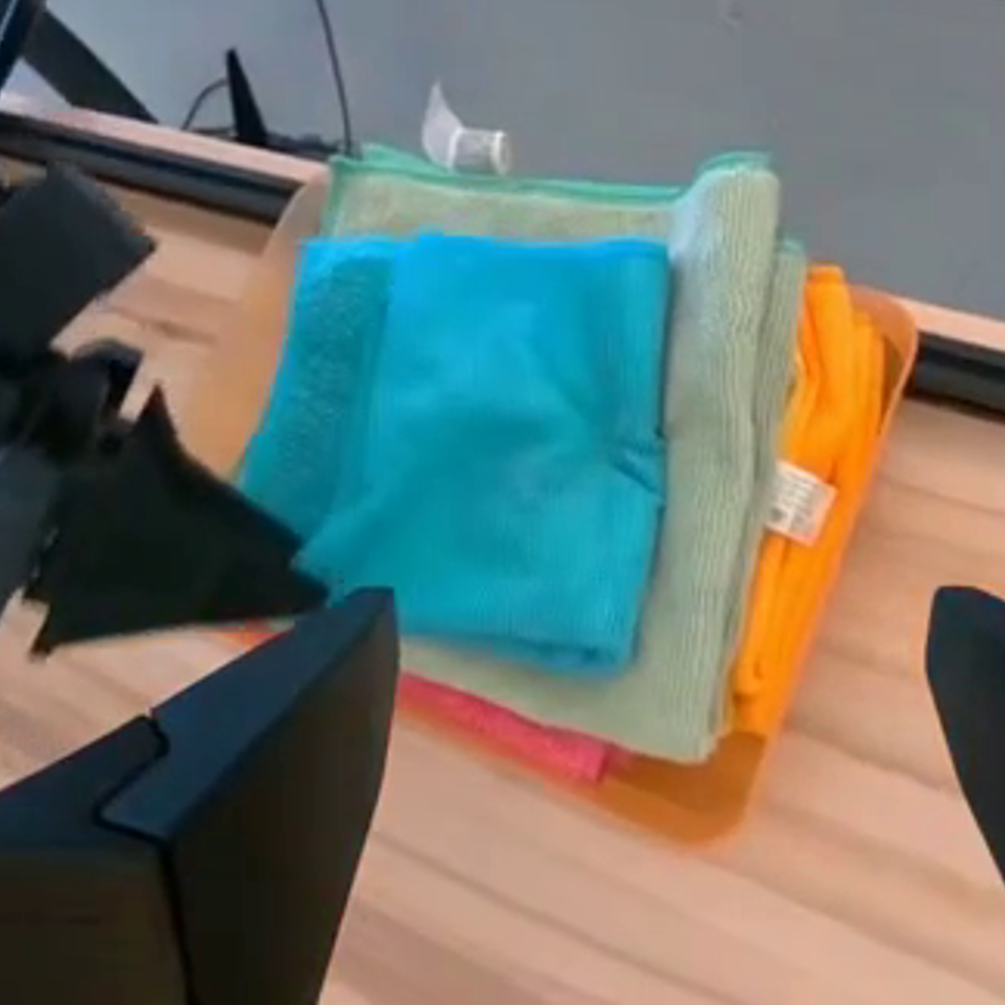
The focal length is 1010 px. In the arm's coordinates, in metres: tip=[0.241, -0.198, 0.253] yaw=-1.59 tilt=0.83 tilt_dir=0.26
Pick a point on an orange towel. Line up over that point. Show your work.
Orange towel: at (829, 429)
Spot straight below the gripper: (848, 824)
Offset right in the picture ≈ 0.010 m
Offset up in the picture ≈ 0.115 m
Picture right, in the arm's axes = (cos(yaw), sin(yaw)) = (cos(-1.59), sin(-1.59)) = (-0.019, -1.000)
Picture up, in the arm's axes = (-sin(yaw), cos(yaw)) = (1.000, -0.019)
Move = offset right × picture right + offset up × picture up = 0.010 × (-0.019, -1.000) + 0.115 × (1.000, -0.019) = (0.115, -0.012) m
Goal = tip + move = (0.241, -0.198) + (0.115, -0.012) = (0.356, -0.210) m
Distance to move = √(0.115² + (-0.012)²) = 0.116 m
Lined up to begin with (within 0.02 m)? 0.116 ≥ 0.02, so no
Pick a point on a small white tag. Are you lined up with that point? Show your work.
Small white tag: at (801, 494)
Spot straight below the gripper: (848, 824)
Offset right in the picture ≈ -0.001 m
Offset up in the picture ≈ 0.094 m
Picture right, in the arm's axes = (cos(yaw), sin(yaw)) = (cos(-1.59), sin(-1.59)) = (-0.019, -1.000)
Picture up, in the arm's axes = (-sin(yaw), cos(yaw)) = (1.000, -0.019)
Move = offset right × picture right + offset up × picture up = -0.001 × (-0.019, -1.000) + 0.094 × (1.000, -0.019) = (0.094, -0.001) m
Goal = tip + move = (0.241, -0.198) + (0.094, -0.001) = (0.335, -0.199) m
Distance to move = √(0.094² + (-0.001)²) = 0.094 m
Lined up (within 0.02 m)? 0.094 ≥ 0.02, so no
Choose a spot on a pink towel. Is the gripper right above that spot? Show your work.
Pink towel: at (547, 745)
Spot straight below the gripper: (848, 824)
Offset right in the picture ≈ -0.090 m
Offset up in the picture ≈ 0.021 m
Picture right, in the arm's axes = (cos(yaw), sin(yaw)) = (cos(-1.59), sin(-1.59)) = (-0.019, -1.000)
Picture up, in the arm's axes = (-sin(yaw), cos(yaw)) = (1.000, -0.019)
Move = offset right × picture right + offset up × picture up = -0.090 × (-0.019, -1.000) + 0.021 × (1.000, -0.019) = (0.023, 0.090) m
Goal = tip + move = (0.241, -0.198) + (0.023, 0.090) = (0.264, -0.108) m
Distance to move = √(0.023² + 0.090²) = 0.093 m
Lined up (within 0.02 m)? 0.093 ≥ 0.02, so no
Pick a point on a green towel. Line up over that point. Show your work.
Green towel: at (649, 708)
Spot straight below the gripper: (848, 824)
Offset right in the picture ≈ -0.053 m
Offset up in the picture ≈ 0.030 m
Picture right, in the arm's axes = (cos(yaw), sin(yaw)) = (cos(-1.59), sin(-1.59)) = (-0.019, -1.000)
Picture up, in the arm's axes = (-sin(yaw), cos(yaw)) = (1.000, -0.019)
Move = offset right × picture right + offset up × picture up = -0.053 × (-0.019, -1.000) + 0.030 × (1.000, -0.019) = (0.031, 0.052) m
Goal = tip + move = (0.241, -0.198) + (0.031, 0.052) = (0.272, -0.146) m
Distance to move = √(0.031² + 0.052²) = 0.061 m
Lined up to begin with (within 0.02 m)? 0.061 ≥ 0.02, so no
